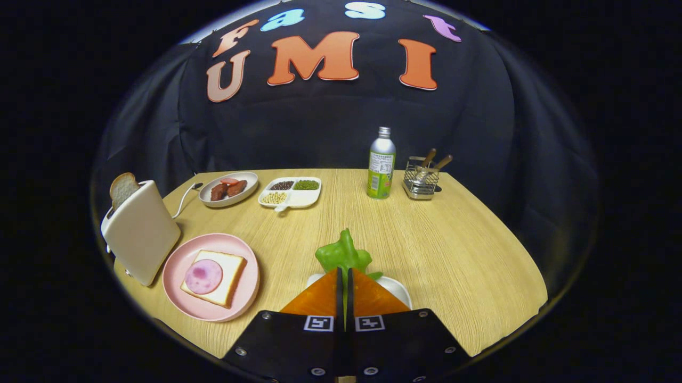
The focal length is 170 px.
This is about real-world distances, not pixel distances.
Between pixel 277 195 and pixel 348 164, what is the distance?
37.9 cm

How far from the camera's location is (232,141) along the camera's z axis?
2.352ft

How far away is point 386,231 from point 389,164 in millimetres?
181

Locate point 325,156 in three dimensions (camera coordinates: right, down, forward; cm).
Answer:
(-8.7, -20.9, 72.4)

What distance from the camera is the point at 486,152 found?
1.905 feet

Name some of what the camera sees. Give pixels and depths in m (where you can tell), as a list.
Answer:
- white tray (395, 288): 0.201 m
- wooden table (453, 244): 0.290 m
- bottle (381, 164): 0.399 m
- leafy greens (343, 254)
- white toaster (140, 232)
- pink plate (178, 271)

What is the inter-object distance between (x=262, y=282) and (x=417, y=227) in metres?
0.321

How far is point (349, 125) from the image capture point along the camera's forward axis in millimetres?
635

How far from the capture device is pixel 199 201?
42.6cm

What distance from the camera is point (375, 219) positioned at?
385 millimetres

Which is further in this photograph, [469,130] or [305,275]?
[469,130]

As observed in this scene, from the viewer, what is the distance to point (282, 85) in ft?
1.767

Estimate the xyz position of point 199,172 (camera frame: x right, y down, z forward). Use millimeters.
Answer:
(-932, -189, 802)

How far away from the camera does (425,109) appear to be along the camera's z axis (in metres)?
0.551

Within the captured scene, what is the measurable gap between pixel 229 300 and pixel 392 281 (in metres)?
0.233

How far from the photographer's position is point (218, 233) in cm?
26.5

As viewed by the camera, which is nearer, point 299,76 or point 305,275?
point 305,275

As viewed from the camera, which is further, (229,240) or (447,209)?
(447,209)
